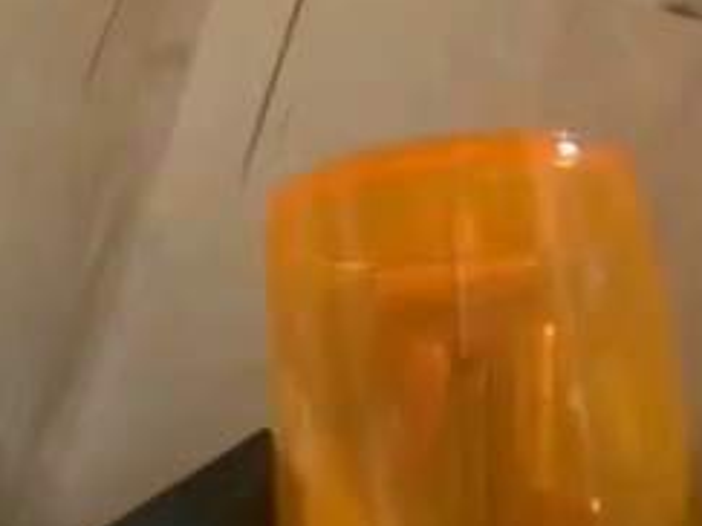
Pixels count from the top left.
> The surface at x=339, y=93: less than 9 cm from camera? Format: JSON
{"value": false}
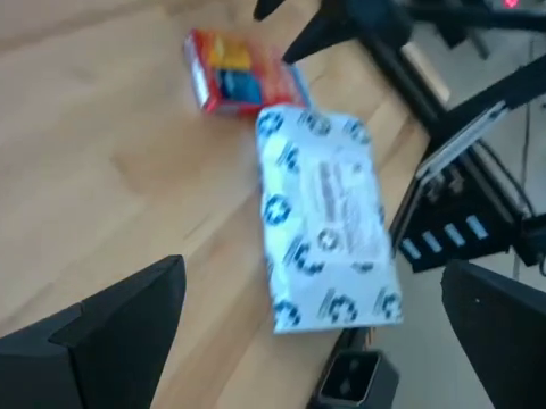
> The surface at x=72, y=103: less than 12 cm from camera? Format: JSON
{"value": false}
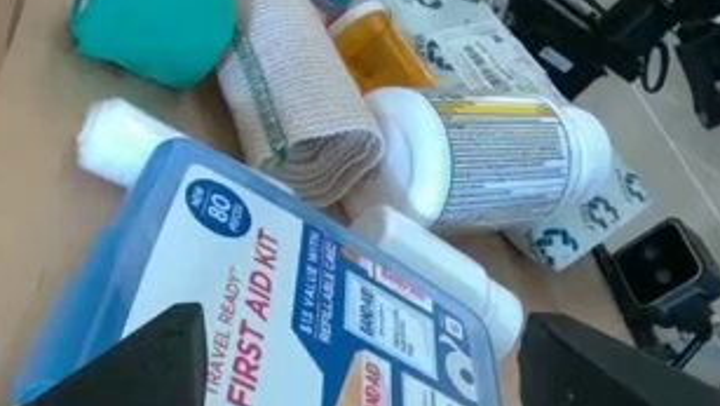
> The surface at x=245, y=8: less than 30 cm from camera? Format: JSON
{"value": false}
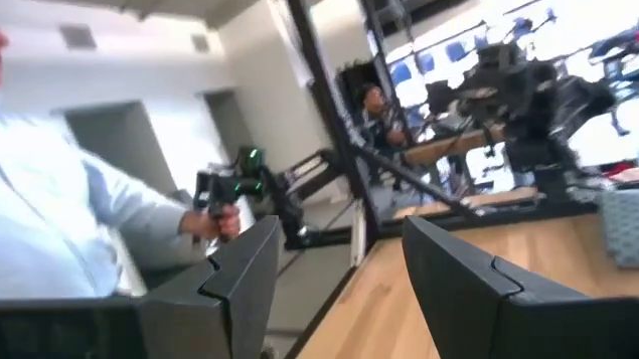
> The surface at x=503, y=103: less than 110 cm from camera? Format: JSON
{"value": true}
